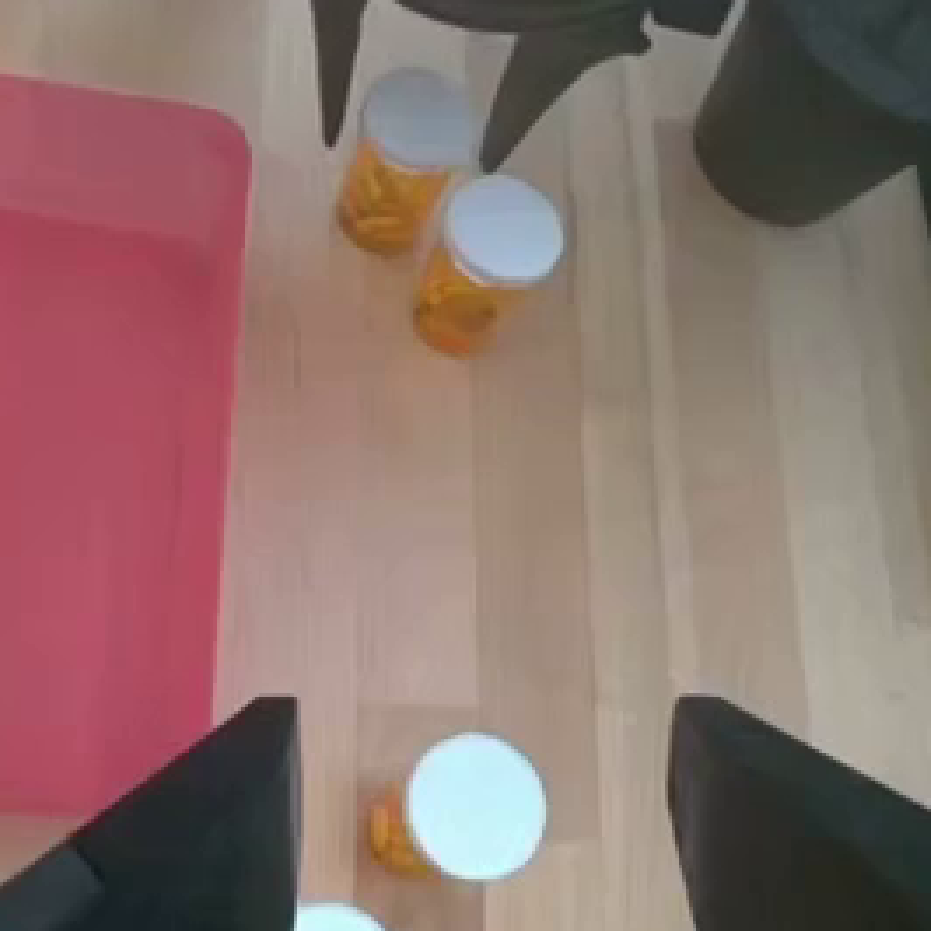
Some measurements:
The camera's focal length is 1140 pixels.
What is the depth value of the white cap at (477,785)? The depth is 35.5 cm.
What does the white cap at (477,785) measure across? I'd say 4.4 cm.
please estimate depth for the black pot It's roughly 47.5 cm from the lens.
